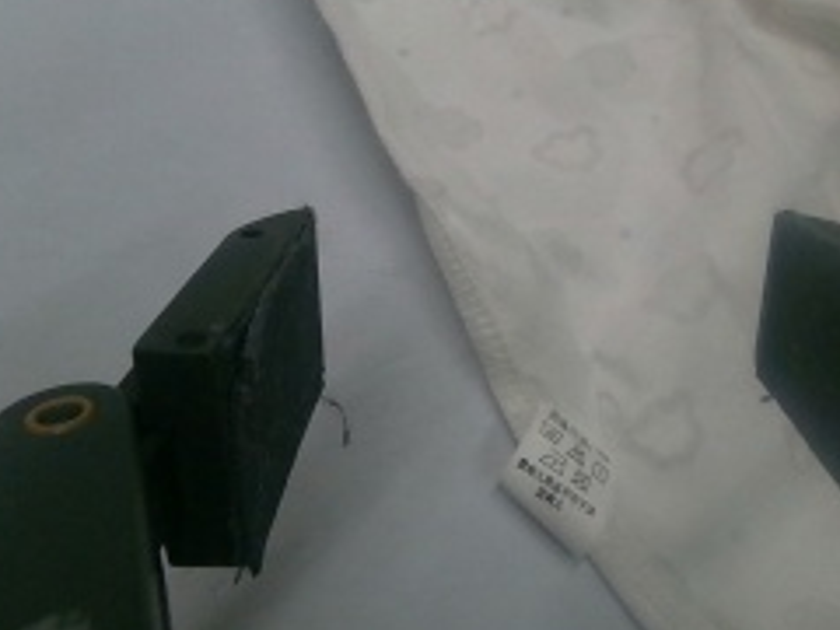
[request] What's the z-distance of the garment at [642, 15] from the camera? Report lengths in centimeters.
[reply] 21 cm.
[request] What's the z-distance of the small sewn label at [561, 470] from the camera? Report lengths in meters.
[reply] 0.14 m.
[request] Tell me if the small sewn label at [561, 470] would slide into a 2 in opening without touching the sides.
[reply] Yes.
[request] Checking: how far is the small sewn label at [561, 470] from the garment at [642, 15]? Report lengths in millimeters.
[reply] 133 mm.
